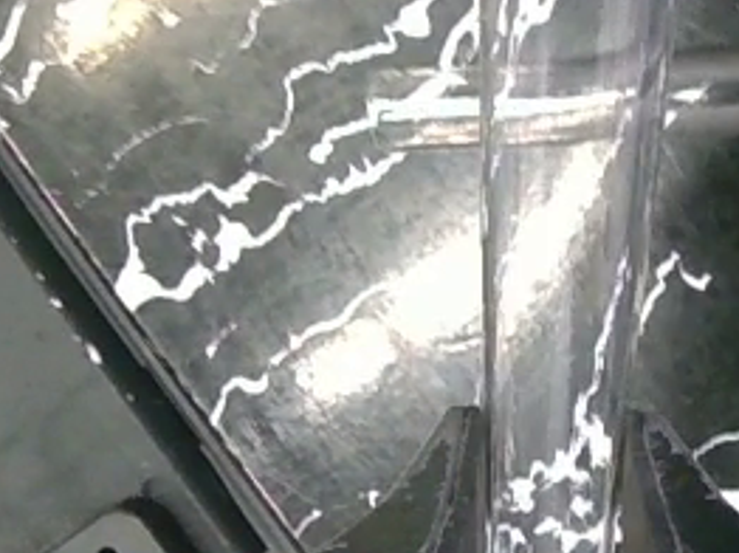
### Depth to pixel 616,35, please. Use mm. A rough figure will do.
100

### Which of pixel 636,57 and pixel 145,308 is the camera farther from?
pixel 145,308

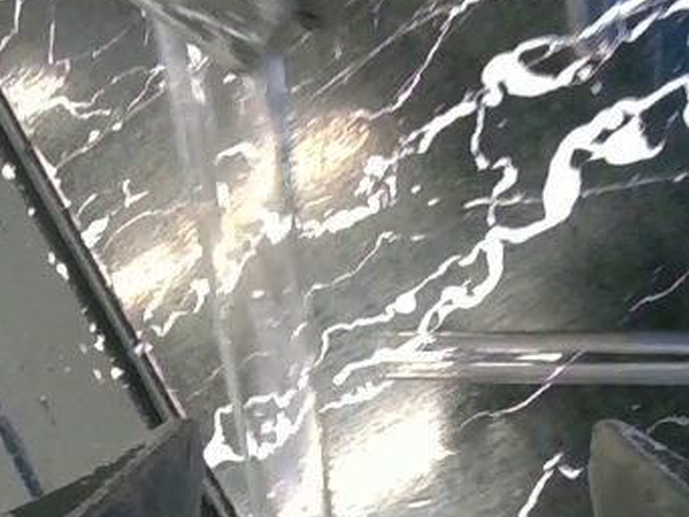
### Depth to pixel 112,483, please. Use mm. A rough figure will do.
109

